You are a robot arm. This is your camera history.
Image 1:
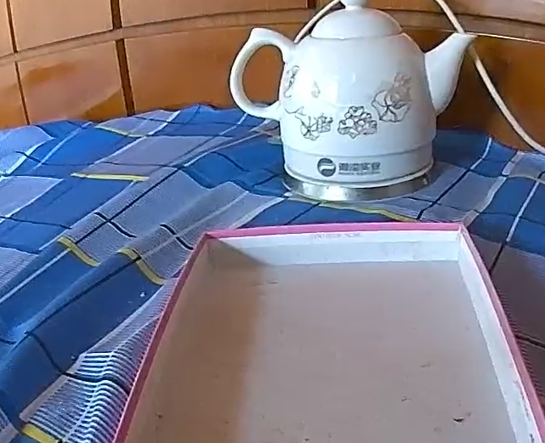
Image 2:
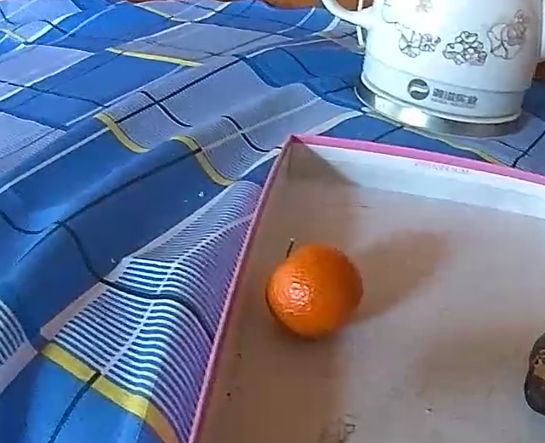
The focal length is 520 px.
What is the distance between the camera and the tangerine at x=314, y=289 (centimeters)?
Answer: 20.1 centimeters
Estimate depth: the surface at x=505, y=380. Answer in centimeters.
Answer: 20.1 centimeters
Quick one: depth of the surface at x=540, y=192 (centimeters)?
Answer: 30.1 centimeters
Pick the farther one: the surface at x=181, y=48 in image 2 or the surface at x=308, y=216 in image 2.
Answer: The surface at x=181, y=48 in image 2
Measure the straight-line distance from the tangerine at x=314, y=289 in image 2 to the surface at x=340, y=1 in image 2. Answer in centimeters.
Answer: 56.0 centimeters
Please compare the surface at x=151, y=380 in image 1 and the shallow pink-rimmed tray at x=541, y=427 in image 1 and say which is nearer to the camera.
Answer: The shallow pink-rimmed tray at x=541, y=427 in image 1
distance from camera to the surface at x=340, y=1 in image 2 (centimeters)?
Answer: 65.3 centimeters
